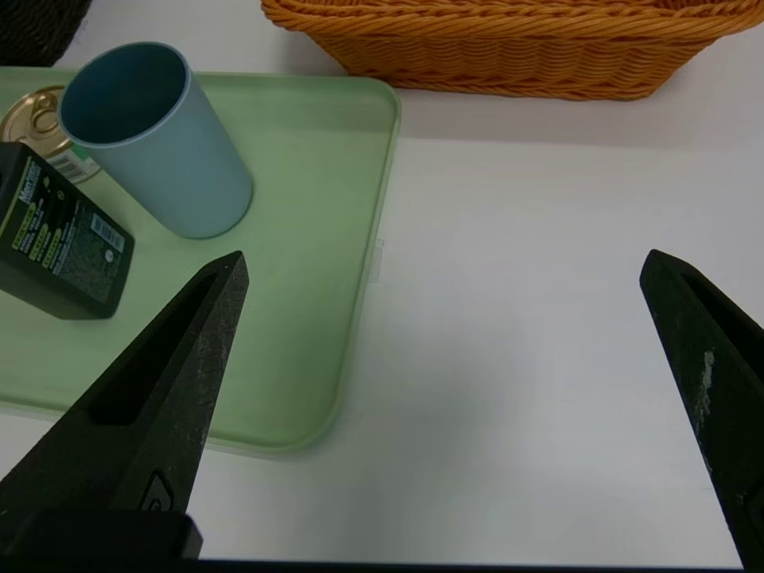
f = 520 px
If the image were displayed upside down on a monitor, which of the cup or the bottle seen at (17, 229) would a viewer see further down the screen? the cup
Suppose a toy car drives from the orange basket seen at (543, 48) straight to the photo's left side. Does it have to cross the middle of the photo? yes
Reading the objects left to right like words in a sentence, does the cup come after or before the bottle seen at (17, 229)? after
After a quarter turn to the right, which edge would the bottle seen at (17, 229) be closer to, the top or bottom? top
